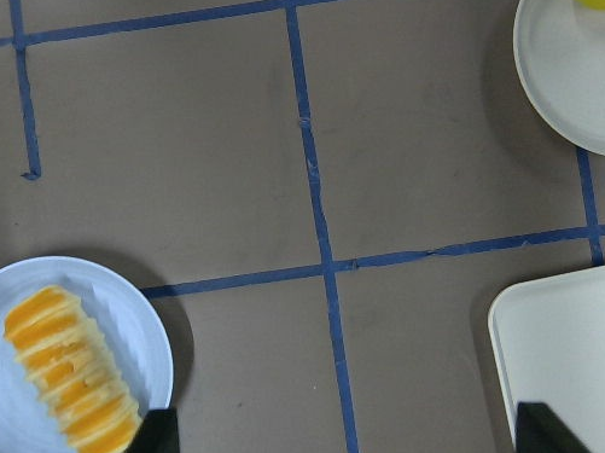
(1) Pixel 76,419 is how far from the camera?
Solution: approx. 17.8 inches
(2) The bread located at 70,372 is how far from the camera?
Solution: approx. 18.0 inches
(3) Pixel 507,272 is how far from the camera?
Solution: approx. 19.7 inches
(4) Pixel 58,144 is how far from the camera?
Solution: approx. 19.6 inches
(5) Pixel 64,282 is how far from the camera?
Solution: approx. 19.5 inches
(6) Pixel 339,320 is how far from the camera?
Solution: approx. 19.7 inches
